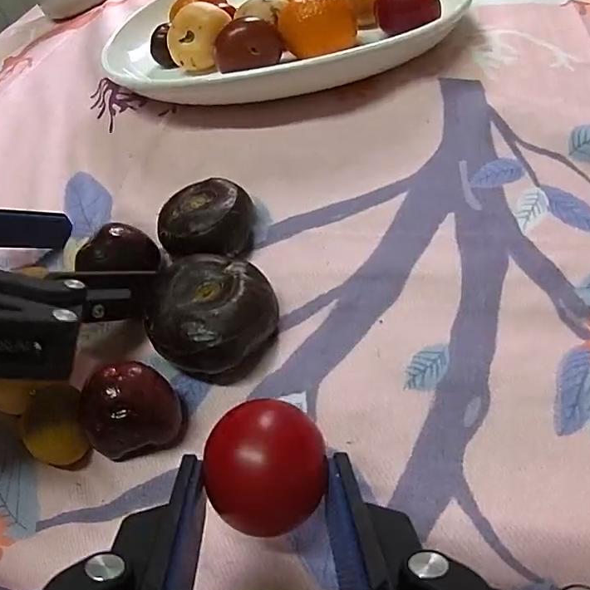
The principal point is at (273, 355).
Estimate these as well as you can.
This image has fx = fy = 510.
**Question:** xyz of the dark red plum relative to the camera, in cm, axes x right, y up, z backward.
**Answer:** [-4.1, -2.1, -15.2]

